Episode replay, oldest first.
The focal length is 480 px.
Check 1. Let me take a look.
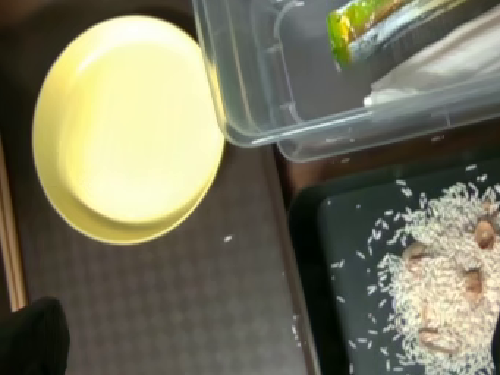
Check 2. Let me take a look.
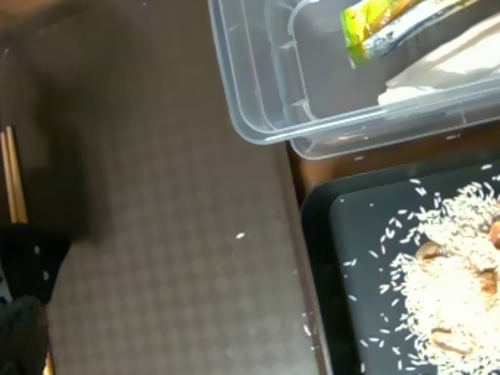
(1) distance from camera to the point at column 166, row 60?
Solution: about 15.7 inches
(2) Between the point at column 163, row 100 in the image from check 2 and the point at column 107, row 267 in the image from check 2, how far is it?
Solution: about 6.0 inches
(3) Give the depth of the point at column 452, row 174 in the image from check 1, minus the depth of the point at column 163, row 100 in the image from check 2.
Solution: -3.4 inches
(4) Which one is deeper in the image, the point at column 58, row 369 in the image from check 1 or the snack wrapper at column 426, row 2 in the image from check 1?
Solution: the snack wrapper at column 426, row 2 in the image from check 1
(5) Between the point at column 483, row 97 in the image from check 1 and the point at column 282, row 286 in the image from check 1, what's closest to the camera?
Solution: the point at column 483, row 97 in the image from check 1
